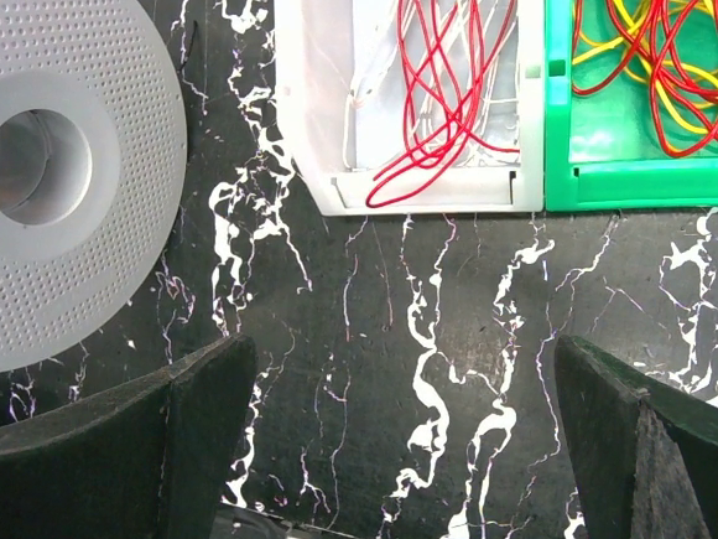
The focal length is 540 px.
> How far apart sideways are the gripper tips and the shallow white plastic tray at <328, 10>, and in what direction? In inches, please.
Probably 1.6 inches to the left.
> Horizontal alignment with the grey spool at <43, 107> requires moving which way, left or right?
Confirmed: left.
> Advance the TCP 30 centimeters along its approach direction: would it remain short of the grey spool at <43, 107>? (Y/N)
N.
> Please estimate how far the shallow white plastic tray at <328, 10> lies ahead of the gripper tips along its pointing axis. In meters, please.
Roughly 0.201 meters ahead of the tips.
